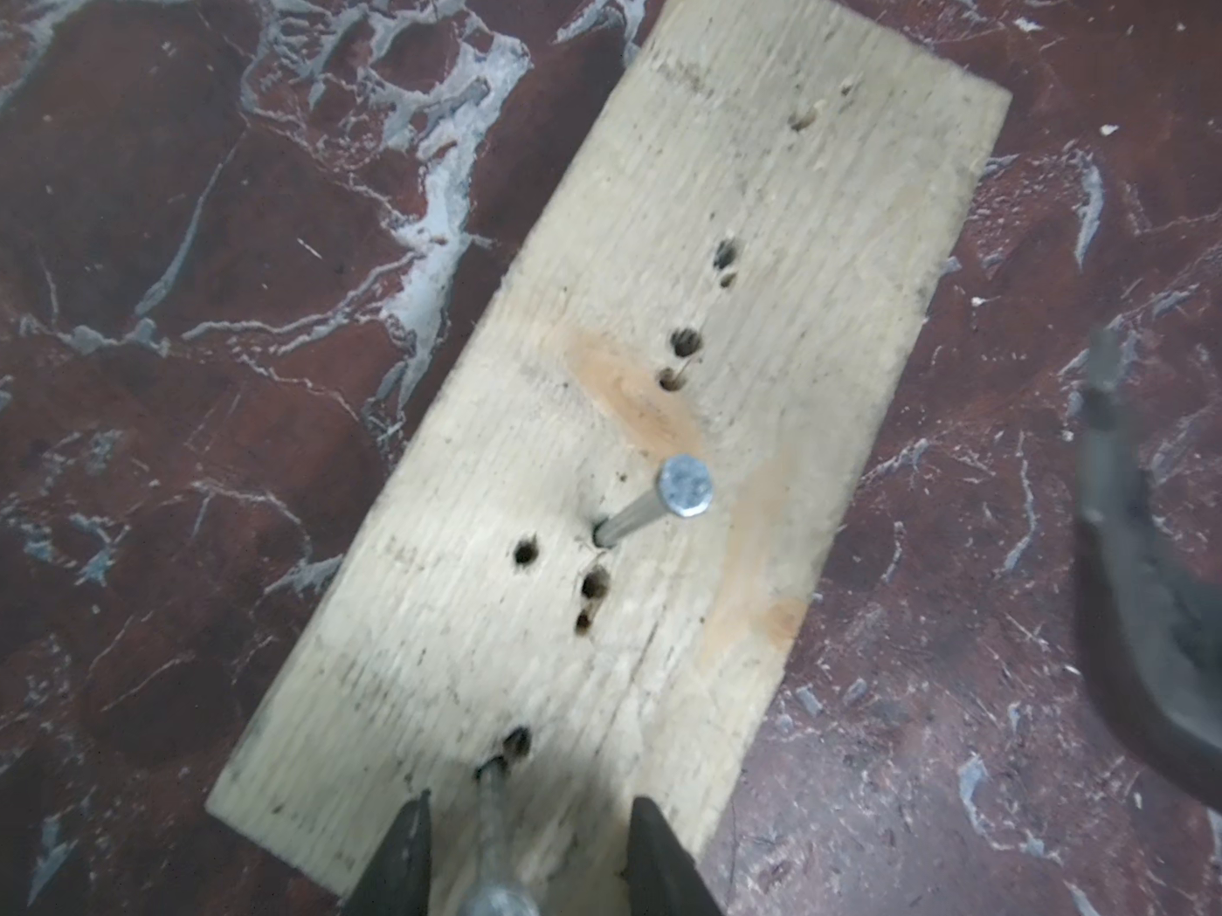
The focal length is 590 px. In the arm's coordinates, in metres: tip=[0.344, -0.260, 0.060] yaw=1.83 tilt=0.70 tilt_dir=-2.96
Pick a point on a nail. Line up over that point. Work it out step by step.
Nail: at (686, 489)
Going straight down, the gripper lands at: (529, 822)
Offset right in the image ≈ 0.015 m
Offset up in the image ≈ 0.042 m
Image right, in the arm's axes = (cos(yaw), sin(yaw)) = (cos(1.83), sin(1.83)) = (-0.256, 0.967)
Image up, in the arm's axes = (-sin(yaw), cos(yaw)) = (-0.967, -0.256)
Move = offset right * image right + offset up * image up = 0.015 * (-0.256, 0.967) + 0.042 * (-0.967, -0.256) = (-0.044, 0.004) m
Goal = tip + move = (0.344, -0.260) + (-0.044, 0.004) = (0.300, -0.256) m
Distance to move = sqrt((-0.044)^2 + 0.004^2) = 0.044 m
Lined up before moving (within 0.02 m)? 0.044 >= 0.02, so no
